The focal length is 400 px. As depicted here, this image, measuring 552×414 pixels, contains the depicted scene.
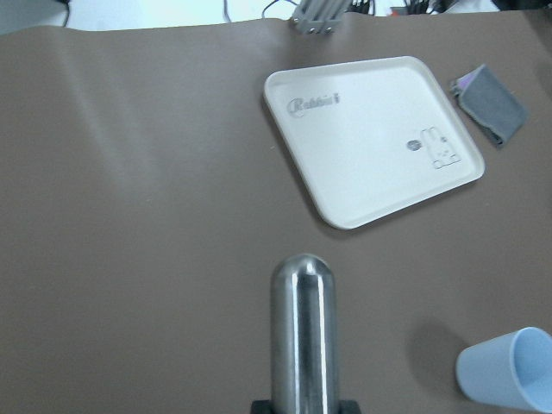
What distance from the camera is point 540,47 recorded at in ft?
2.819

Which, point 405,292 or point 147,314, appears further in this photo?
point 405,292

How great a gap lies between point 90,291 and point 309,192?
0.819 ft

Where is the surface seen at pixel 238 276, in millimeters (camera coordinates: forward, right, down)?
(393, -37, 66)

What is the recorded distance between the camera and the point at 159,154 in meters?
0.414

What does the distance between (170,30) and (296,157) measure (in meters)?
0.218

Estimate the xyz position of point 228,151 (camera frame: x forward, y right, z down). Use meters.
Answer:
(0.449, -0.054, -0.065)

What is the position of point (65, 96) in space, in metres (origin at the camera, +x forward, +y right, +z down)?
(0.401, -0.211, -0.113)

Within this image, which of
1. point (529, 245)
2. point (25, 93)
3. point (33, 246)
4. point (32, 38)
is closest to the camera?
point (33, 246)

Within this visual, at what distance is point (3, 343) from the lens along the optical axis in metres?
0.300

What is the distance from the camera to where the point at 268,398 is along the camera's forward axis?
35.6cm

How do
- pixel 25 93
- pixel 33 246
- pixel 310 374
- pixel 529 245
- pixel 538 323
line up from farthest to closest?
1. pixel 529 245
2. pixel 538 323
3. pixel 25 93
4. pixel 33 246
5. pixel 310 374

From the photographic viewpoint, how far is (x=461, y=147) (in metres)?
0.612

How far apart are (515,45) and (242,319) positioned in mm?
812

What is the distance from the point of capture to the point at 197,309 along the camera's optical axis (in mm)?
365

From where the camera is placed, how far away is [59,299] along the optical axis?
1.070 ft

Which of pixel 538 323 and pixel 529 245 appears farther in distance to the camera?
pixel 529 245

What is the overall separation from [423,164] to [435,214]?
76mm

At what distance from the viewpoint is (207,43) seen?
50.2 centimetres

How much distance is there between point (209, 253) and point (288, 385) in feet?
0.895

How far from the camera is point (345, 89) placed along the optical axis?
1.849ft

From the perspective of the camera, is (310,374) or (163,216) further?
(163,216)

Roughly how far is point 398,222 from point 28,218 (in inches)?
15.64
